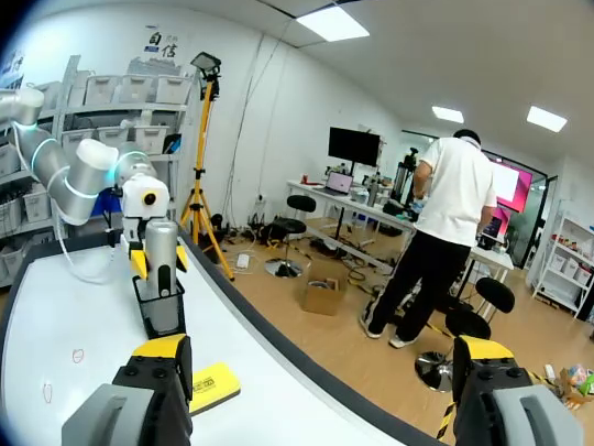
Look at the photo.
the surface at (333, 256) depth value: 2.687m.
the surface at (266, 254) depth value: 2.478m.
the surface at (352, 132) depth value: 2.369m.
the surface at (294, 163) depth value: 3.346m.
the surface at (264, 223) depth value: 3.270m.
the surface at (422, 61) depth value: 2.184m.
